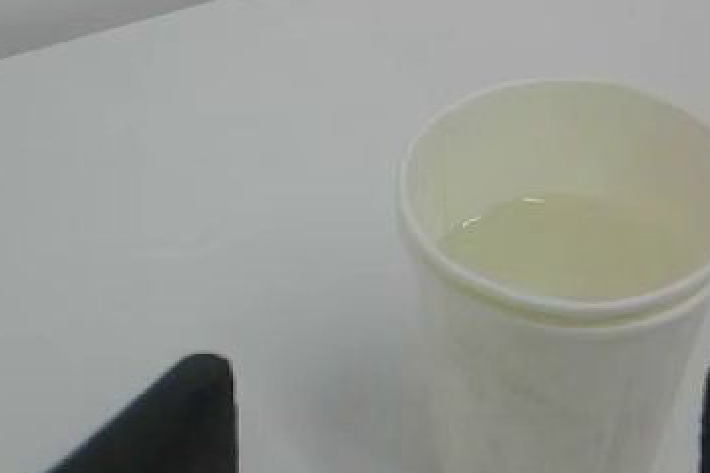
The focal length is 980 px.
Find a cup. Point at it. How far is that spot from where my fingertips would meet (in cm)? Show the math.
Where the fingertips would meet: pixel (467, 425), depth ~ 12.0 cm
Cup: pixel (553, 384), depth ~ 18.6 cm
Ahead = object depth - fingertip depth = 18.6 - 12.0 = 6.6 cm
Right of the fingertips ~ 1.8 cm
Down from the fingertips ~ 0.9 cm
Straight-line distance = sqrt(ahead**2 + right**2 + down**2) = sqrt(6.6**2 + 1.8**2 + 0.9**2) = 6.9 cm
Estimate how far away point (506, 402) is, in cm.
19.5
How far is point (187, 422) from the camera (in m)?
0.10
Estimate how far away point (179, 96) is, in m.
0.39
